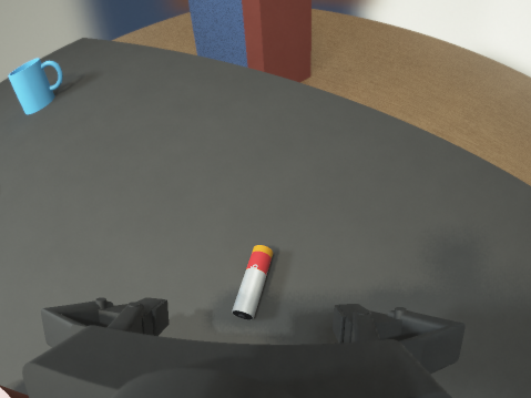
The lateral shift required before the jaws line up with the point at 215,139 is 5cm left.
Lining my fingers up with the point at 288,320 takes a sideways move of 2cm right.
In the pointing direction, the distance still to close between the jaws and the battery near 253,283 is 6cm.
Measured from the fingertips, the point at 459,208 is 22cm away.
